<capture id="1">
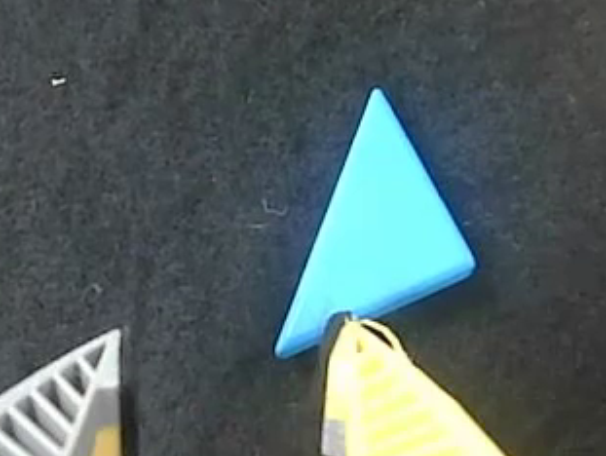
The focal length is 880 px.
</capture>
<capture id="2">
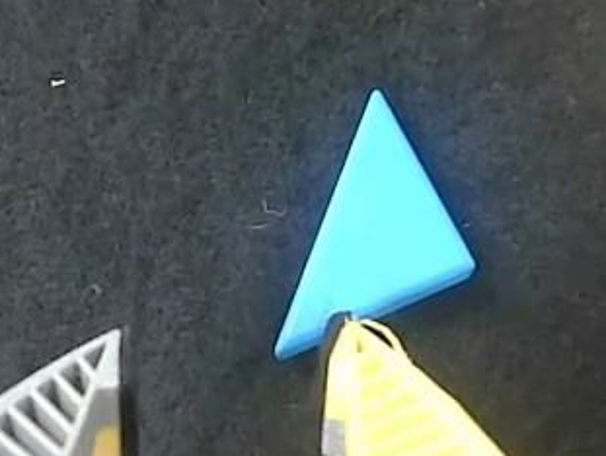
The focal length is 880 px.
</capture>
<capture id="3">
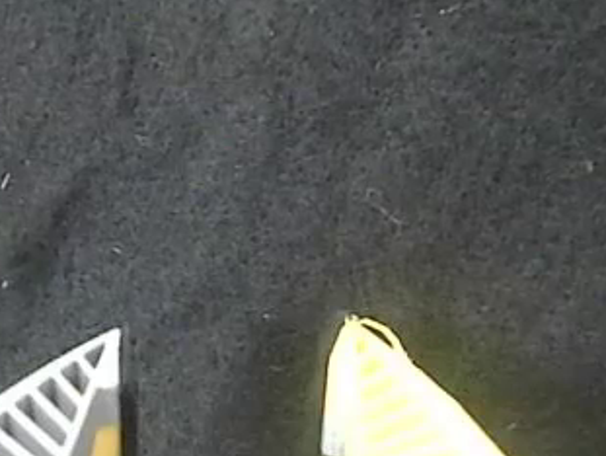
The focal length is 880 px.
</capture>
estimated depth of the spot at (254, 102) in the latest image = 15.2cm.
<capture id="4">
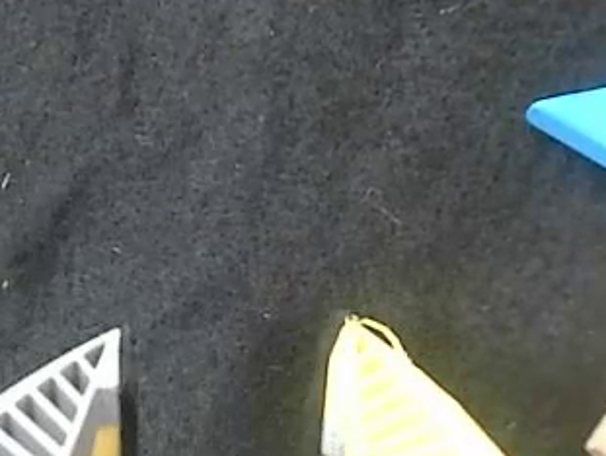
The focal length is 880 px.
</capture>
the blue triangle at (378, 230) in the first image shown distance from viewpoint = 14.4cm.
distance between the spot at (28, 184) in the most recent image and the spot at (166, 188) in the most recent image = 2.6cm.
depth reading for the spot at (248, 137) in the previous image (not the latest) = 15.1cm.
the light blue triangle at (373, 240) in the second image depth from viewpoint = 14.4cm.
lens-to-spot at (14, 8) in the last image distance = 15.9cm.
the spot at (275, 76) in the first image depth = 15.9cm.
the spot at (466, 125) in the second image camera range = 15.3cm.
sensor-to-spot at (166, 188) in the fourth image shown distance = 15.0cm.
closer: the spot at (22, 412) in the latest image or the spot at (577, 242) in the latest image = The spot at (22, 412) in the latest image.
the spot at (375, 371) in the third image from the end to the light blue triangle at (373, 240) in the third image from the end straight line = 2.7cm.
